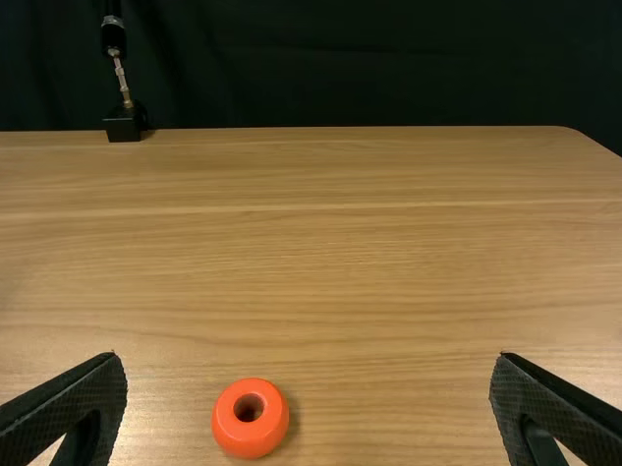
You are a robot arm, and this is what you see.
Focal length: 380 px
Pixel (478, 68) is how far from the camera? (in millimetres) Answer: About 647 mm.
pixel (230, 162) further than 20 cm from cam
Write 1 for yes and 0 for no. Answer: 1
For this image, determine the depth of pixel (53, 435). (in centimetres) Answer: Maybe 6.9 cm.
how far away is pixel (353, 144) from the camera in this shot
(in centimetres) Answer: Estimated at 55.2 cm.
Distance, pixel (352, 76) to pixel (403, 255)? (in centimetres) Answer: 42.3 cm
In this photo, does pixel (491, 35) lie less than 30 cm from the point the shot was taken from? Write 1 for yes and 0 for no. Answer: 0
